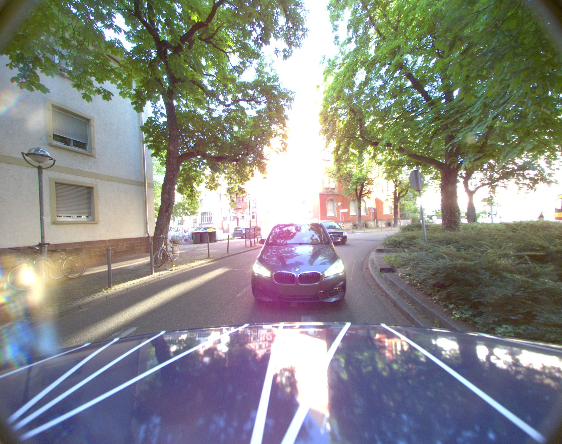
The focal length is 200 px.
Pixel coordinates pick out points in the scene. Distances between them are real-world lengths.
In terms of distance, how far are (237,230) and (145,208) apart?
13.9 meters

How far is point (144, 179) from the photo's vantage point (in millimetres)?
10970

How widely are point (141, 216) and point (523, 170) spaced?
23.9 m

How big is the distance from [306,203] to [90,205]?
23.0 m

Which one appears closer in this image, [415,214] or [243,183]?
[243,183]

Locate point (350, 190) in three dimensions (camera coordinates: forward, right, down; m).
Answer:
(24.88, 8.65, -4.29)

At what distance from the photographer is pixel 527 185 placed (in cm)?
1438

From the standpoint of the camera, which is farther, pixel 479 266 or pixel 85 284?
pixel 85 284

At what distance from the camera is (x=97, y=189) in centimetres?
898

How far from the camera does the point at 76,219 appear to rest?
339 inches

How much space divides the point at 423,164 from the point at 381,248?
6370mm

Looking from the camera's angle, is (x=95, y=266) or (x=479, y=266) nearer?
(x=479, y=266)

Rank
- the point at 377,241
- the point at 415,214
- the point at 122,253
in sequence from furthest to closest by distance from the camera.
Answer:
the point at 415,214
the point at 377,241
the point at 122,253

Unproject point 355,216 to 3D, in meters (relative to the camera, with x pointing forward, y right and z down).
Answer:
(30.03, 11.18, -1.11)

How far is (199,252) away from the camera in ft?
39.5

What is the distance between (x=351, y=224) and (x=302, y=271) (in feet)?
92.1

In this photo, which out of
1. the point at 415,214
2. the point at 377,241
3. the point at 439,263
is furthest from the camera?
the point at 415,214

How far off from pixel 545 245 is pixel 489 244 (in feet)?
2.57

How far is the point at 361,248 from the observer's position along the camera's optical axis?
11.4m

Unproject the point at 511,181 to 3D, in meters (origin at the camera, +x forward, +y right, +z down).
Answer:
(13.09, 15.22, -2.81)

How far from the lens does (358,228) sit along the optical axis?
26.2 m

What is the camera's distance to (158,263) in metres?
7.41

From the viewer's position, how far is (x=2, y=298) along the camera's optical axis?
4841 millimetres
